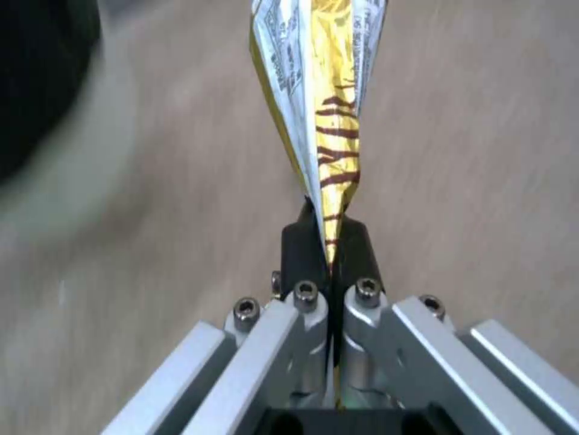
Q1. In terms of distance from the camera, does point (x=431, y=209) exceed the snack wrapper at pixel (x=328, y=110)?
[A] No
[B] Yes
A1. [B]

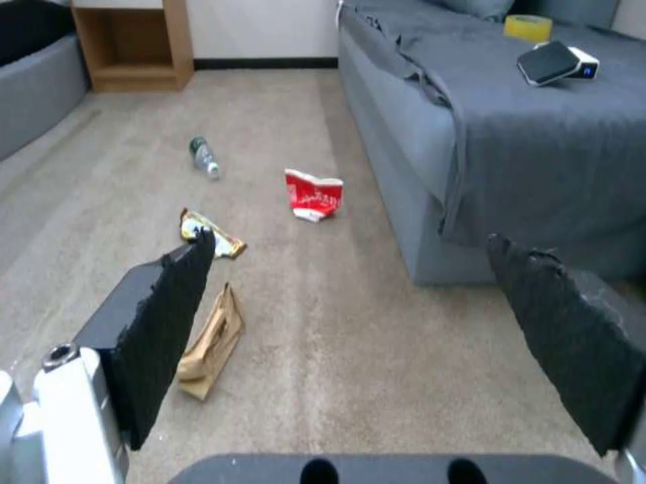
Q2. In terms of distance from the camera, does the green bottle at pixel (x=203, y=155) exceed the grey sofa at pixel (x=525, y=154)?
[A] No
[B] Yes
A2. [B]

